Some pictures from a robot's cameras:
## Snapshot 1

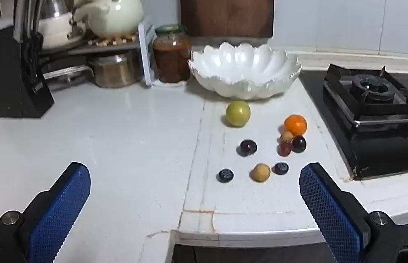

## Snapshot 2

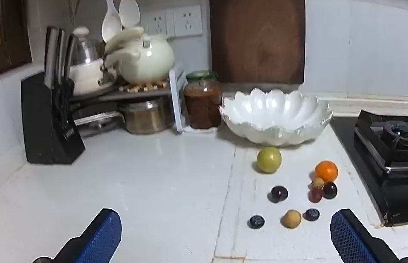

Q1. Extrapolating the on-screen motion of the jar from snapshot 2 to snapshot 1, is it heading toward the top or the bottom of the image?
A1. the top

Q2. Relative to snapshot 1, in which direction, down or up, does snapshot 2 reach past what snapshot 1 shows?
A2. up

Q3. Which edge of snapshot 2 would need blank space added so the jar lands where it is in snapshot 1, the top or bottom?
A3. bottom

